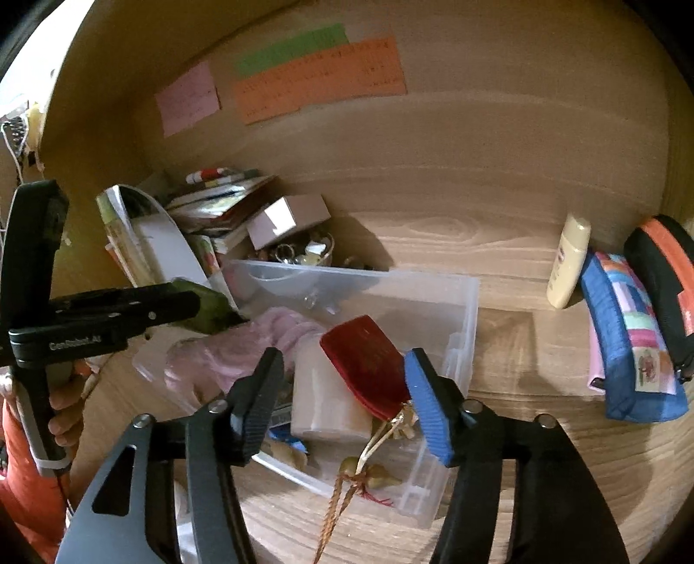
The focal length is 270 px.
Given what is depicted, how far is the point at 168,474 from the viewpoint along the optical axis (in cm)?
5.2

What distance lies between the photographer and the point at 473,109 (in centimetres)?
18.7

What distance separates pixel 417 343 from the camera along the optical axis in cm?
24.1

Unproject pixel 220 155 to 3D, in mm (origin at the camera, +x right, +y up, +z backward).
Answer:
(-174, 190, -321)

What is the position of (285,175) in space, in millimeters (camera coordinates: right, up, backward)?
(-72, 142, -311)

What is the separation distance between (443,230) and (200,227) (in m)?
0.276

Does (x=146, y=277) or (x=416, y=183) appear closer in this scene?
(x=416, y=183)

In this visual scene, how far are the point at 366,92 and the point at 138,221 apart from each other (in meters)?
0.342

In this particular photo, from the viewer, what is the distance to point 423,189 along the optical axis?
26.2cm

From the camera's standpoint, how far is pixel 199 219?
25.8 centimetres

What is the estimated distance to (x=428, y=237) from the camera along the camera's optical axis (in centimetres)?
29.4

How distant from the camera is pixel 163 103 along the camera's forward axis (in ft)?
0.928

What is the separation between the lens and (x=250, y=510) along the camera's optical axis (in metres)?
0.140

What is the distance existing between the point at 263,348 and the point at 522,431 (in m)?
0.186

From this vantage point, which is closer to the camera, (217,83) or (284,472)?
(284,472)

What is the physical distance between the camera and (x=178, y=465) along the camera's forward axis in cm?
17.0

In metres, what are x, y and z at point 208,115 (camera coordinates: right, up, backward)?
(-0.187, 0.242, -0.282)

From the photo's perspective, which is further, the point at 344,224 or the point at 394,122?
the point at 344,224

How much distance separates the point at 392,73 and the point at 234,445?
293mm

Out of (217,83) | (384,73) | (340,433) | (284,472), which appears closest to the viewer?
(284,472)

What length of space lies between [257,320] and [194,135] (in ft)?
1.021

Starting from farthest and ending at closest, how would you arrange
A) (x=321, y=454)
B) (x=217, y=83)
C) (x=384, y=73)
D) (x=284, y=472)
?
1. (x=217, y=83)
2. (x=384, y=73)
3. (x=321, y=454)
4. (x=284, y=472)

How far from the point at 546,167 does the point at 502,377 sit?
205 millimetres
